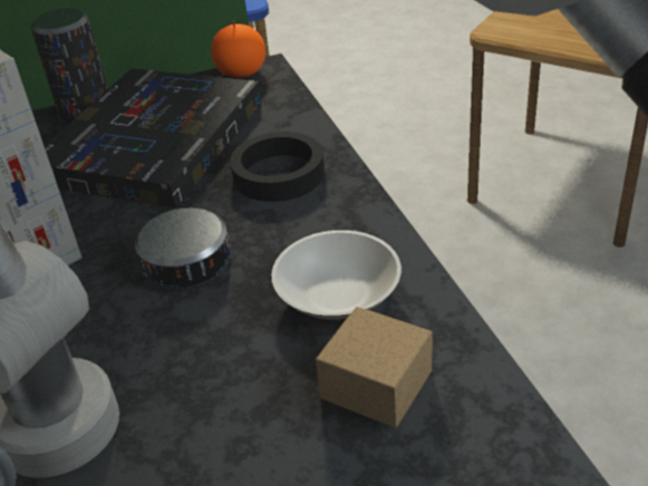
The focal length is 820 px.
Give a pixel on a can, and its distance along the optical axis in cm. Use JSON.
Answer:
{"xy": [69, 60], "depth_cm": 95.3}

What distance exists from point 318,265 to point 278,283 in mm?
55

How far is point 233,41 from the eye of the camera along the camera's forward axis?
1021 millimetres

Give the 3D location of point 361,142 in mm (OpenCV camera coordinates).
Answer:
(111, -295, 2402)

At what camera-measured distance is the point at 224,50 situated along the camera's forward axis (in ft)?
3.359

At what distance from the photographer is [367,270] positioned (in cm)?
73.9

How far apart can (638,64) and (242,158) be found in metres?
0.632

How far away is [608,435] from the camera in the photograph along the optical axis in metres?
1.532

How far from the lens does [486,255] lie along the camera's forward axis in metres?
1.961

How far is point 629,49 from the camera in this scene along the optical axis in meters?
0.276

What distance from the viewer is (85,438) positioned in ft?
1.932

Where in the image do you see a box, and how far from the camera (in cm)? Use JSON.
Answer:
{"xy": [375, 366], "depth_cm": 59.7}

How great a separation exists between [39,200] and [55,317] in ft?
0.735

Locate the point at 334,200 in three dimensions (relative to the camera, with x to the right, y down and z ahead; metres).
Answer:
(0.010, -0.044, 0.839)

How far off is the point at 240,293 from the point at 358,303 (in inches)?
4.29

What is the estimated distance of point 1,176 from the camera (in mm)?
702
